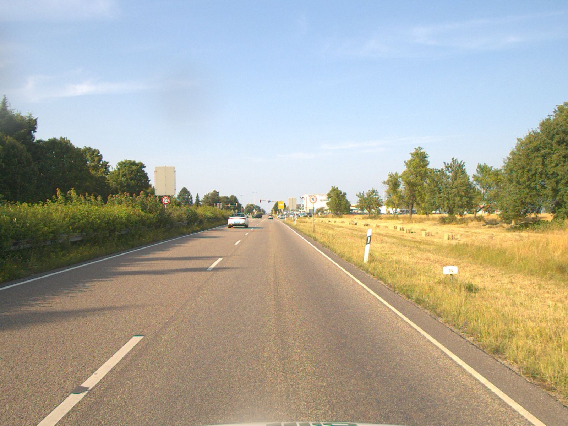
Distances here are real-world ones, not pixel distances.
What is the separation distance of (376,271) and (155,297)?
6.66 meters

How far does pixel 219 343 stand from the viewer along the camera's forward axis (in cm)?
671

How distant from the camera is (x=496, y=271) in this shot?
53.3ft

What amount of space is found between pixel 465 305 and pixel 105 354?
5845mm

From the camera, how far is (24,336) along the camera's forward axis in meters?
6.95

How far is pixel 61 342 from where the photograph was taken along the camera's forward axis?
665 cm

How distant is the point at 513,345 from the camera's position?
22.3 ft

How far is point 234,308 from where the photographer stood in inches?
361

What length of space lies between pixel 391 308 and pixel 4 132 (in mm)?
60984

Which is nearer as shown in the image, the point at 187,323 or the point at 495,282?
the point at 187,323

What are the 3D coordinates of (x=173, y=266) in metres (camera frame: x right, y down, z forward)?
(-3.06, 1.42, 15.84)

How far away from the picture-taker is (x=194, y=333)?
726 centimetres

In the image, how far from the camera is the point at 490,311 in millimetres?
8951

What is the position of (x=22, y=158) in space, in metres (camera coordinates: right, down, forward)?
(-25.38, -5.07, 55.44)

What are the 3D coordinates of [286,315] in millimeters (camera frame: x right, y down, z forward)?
(38, 1452, 8507)

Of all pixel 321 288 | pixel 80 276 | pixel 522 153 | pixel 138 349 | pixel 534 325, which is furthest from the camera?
pixel 522 153

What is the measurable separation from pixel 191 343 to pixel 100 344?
1030 millimetres

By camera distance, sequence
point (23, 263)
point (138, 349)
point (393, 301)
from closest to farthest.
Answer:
point (138, 349)
point (393, 301)
point (23, 263)

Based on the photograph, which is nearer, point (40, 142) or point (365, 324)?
point (365, 324)

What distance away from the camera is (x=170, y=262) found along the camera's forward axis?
17.1 m

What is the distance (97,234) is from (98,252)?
3.33 m

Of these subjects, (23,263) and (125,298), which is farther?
(23,263)

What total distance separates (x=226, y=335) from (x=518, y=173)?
4202 cm
